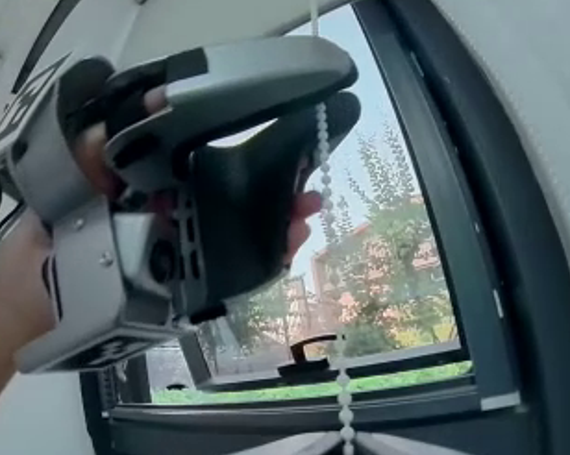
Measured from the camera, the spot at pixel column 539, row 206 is 14.9 cm away.
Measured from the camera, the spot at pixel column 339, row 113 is 13.9 cm away.
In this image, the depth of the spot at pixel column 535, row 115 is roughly 13.9 cm.
